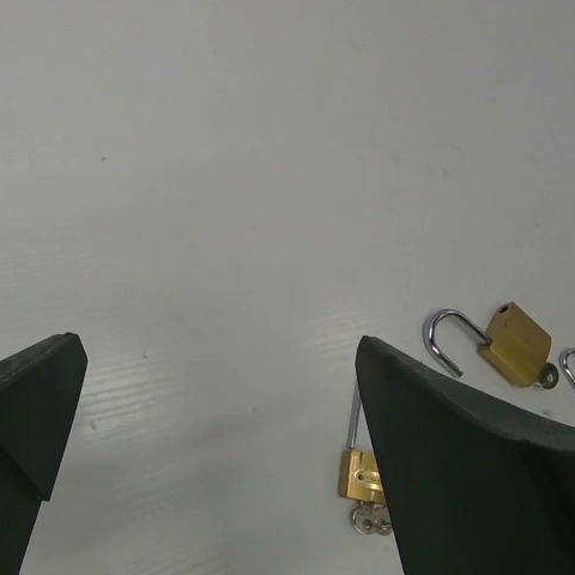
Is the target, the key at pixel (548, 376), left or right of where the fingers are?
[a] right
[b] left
[a] right
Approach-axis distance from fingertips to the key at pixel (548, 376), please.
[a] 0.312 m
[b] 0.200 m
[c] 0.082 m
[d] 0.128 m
[c] 0.082 m
